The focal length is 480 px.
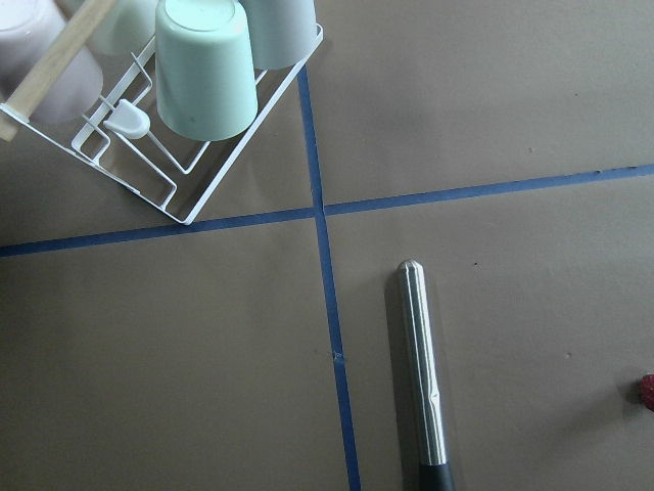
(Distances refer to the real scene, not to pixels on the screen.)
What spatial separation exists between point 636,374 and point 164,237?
1.452ft

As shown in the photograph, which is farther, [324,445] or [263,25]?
[324,445]

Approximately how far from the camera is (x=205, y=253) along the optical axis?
435 millimetres

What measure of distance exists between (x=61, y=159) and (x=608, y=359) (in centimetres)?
53.3

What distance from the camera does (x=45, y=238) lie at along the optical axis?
1.430 ft

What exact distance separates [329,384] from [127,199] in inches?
9.85

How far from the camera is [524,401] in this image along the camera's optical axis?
420 millimetres

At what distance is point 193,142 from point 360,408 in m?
0.29

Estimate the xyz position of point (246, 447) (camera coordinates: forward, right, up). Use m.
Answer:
(0.415, -0.070, -0.174)

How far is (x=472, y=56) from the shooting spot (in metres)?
0.46

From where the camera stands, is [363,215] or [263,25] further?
[363,215]

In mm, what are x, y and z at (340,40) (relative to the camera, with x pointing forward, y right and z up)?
(458, 13, 200)

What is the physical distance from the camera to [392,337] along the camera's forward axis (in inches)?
16.77

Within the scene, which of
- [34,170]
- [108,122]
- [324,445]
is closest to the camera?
[108,122]

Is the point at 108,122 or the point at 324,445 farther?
the point at 324,445

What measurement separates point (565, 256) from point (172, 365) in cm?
36.9

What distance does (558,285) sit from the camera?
0.43 m

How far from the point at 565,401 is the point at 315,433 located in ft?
0.73

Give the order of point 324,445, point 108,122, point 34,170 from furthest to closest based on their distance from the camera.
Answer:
1. point 34,170
2. point 324,445
3. point 108,122

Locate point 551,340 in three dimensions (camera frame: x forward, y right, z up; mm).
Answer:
(426, 201, -82)

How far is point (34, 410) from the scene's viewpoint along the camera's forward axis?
418mm

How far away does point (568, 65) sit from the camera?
1.495ft

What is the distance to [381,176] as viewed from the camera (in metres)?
0.44
